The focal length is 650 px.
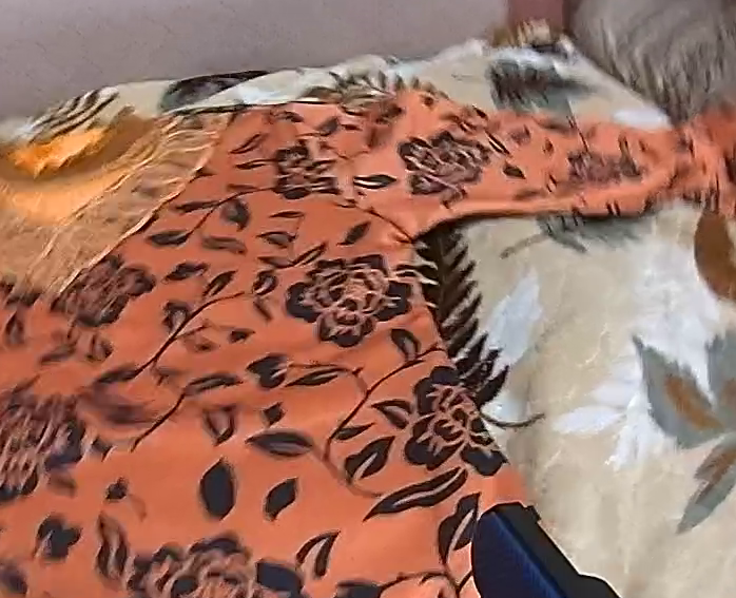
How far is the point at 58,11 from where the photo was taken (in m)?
0.609

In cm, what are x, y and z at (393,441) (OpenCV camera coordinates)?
(1.5, 7.1, 32.6)

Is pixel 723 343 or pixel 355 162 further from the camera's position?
pixel 355 162

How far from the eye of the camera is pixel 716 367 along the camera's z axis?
364 millimetres

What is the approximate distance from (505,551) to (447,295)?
1.015 feet

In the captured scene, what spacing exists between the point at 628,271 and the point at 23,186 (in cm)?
49.4

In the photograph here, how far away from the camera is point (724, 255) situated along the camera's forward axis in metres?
0.436

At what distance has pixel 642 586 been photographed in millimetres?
271

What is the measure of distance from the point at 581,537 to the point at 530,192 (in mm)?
271

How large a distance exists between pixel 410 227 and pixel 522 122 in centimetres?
17.1

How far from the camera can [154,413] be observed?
1.106 feet

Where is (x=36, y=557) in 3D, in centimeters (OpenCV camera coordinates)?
(-15.4, 12.7, 26.7)

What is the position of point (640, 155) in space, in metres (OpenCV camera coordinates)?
(0.241, -0.120, 0.518)

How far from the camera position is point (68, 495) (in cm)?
29.2

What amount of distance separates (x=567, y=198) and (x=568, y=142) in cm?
7.9

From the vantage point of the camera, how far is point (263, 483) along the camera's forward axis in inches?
12.06

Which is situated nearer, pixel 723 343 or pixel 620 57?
pixel 723 343

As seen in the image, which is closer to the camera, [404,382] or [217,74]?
[404,382]

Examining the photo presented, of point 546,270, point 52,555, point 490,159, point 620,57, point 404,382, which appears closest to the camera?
point 52,555

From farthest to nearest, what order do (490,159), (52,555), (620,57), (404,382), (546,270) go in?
1. (620,57)
2. (490,159)
3. (546,270)
4. (404,382)
5. (52,555)

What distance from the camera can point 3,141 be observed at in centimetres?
59.3

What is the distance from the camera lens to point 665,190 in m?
0.485

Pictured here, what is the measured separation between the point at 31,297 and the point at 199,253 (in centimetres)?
12.5
